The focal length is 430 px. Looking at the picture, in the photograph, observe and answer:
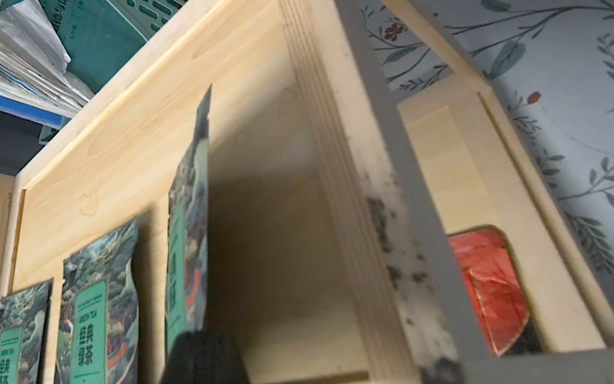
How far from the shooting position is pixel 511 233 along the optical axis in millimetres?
285

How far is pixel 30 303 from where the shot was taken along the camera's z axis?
0.239 m

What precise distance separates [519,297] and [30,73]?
0.392 m

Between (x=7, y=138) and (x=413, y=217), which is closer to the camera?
(x=413, y=217)

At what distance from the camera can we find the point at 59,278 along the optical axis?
22.6 centimetres

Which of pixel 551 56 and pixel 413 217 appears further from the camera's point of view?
pixel 551 56

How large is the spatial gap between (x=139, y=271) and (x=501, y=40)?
0.285 m

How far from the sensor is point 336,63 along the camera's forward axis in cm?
11.5

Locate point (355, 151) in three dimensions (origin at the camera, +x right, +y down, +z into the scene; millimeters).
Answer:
(11, -10, 108)

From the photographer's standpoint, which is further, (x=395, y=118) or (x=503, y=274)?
(x=503, y=274)

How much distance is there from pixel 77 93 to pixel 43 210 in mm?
156

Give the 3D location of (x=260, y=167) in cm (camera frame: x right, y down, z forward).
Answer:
(-1.7, -0.8, 14.9)

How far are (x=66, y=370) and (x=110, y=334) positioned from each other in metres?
0.045

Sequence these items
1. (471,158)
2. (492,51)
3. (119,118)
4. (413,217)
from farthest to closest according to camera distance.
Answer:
(492,51) → (471,158) → (119,118) → (413,217)

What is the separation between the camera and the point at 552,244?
273mm

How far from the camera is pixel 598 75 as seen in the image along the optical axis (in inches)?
11.55

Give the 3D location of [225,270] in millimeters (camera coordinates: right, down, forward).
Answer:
(-29, 25, 151)

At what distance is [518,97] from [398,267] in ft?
0.850

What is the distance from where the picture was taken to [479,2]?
13.36 inches

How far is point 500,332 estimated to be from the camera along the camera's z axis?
276 millimetres

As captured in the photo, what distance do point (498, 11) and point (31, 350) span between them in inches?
14.51

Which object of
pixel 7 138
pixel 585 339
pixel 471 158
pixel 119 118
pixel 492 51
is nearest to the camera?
pixel 119 118

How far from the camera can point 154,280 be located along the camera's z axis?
0.572 feet
